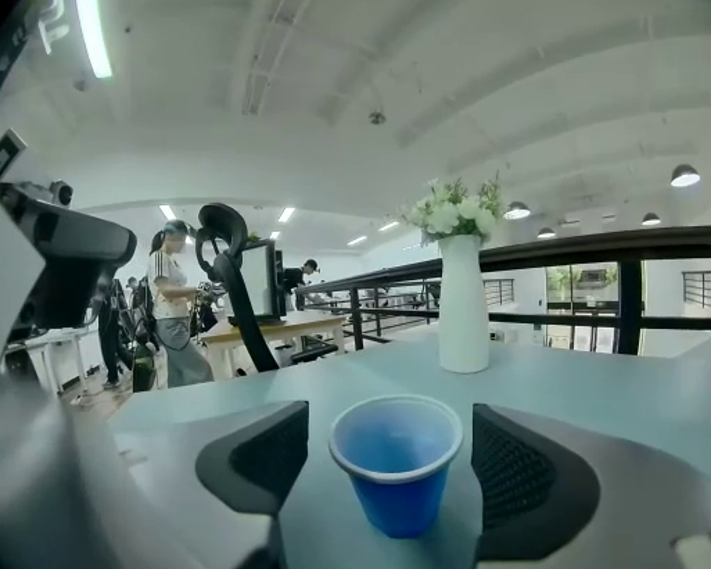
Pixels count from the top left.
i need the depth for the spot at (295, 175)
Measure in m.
2.87 metres
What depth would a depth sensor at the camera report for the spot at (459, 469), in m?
0.12 metres
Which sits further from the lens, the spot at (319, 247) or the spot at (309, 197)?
the spot at (319, 247)
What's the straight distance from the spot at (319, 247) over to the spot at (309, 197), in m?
2.91 metres
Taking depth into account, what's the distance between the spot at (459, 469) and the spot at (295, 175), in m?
3.36 metres
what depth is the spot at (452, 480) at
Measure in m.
0.11 metres
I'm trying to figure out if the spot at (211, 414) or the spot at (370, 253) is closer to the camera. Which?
the spot at (211, 414)
